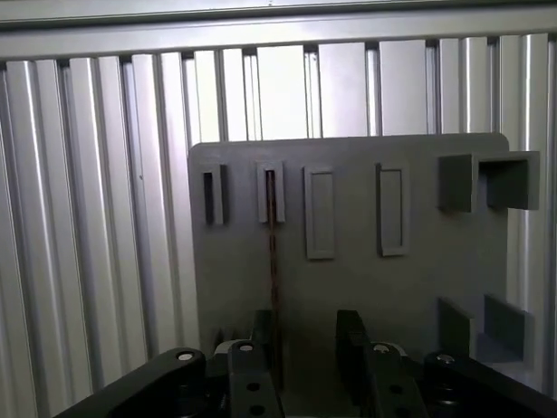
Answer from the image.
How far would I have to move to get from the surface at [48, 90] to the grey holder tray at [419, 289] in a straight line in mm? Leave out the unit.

274

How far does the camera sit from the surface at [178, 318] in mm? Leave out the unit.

242

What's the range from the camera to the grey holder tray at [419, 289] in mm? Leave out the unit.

236

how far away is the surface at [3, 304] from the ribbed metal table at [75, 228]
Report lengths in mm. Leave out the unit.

73

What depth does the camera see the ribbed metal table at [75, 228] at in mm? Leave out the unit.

236

